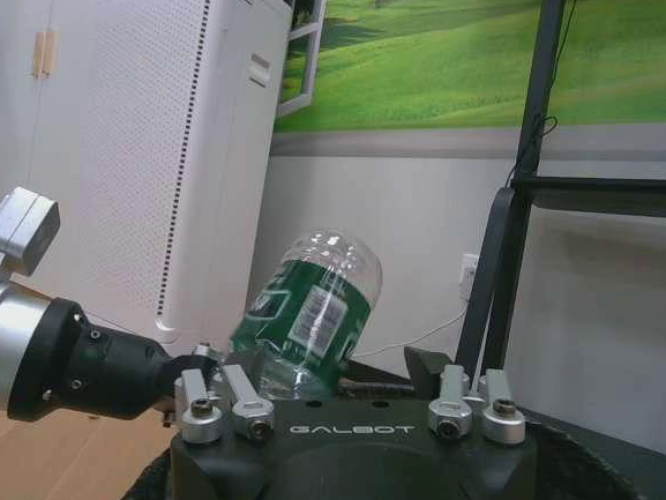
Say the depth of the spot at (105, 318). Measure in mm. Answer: It's 1201 millimeters away.
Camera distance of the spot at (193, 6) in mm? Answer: Roughly 1110 millimeters.
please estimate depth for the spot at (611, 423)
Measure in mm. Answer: The depth is 1024 millimeters.
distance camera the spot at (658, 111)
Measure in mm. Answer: I'd say 1025 millimeters.
